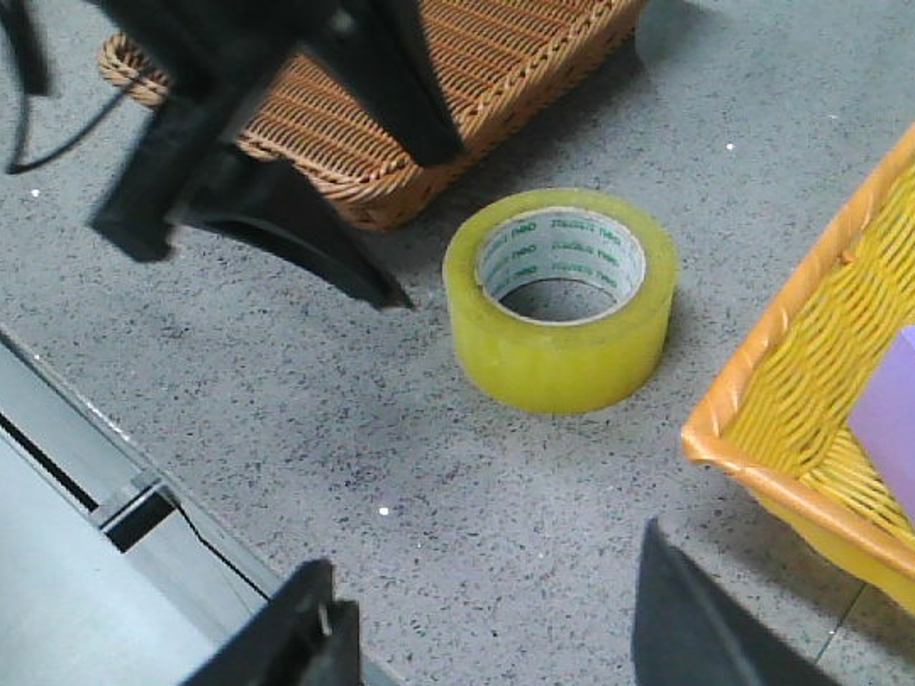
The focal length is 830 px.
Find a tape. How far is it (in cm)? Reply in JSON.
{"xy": [578, 236], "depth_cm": 43.3}
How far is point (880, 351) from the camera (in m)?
0.390
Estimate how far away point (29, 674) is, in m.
1.246
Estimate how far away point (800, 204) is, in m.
0.483
